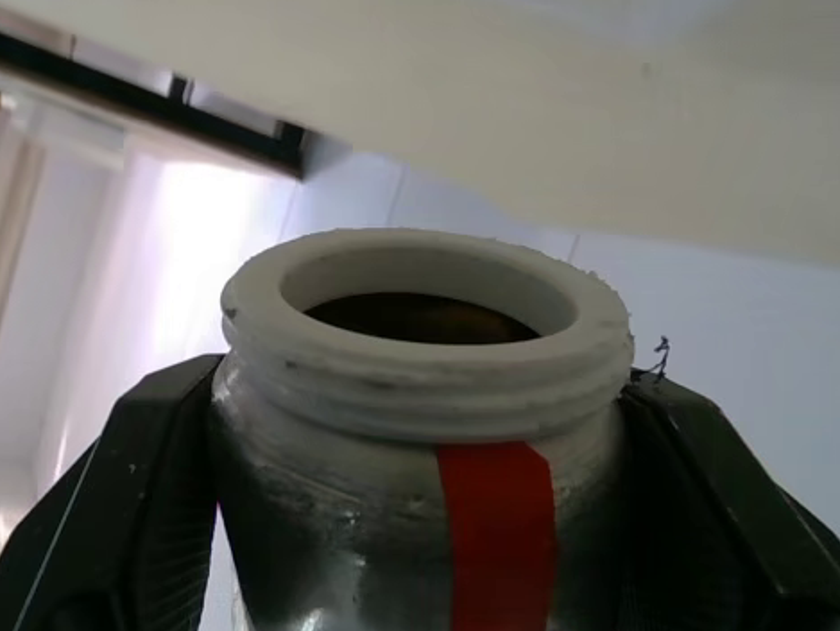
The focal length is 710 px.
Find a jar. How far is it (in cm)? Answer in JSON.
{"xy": [418, 432], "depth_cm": 6.4}
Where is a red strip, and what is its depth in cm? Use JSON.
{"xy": [498, 486], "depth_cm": 6.4}
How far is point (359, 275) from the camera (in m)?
0.09
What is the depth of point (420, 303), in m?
0.09
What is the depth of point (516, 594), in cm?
6.7
